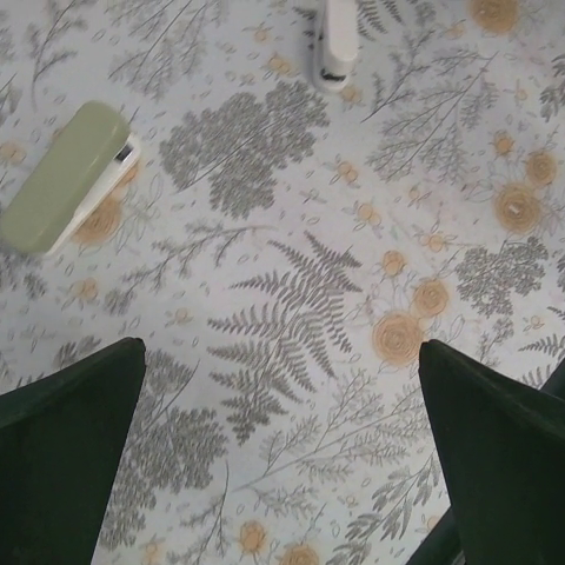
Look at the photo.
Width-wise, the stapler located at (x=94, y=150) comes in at 1.8in.
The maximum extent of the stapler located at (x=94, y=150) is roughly 4.0in.
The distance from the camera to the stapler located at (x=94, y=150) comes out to 10.7in.
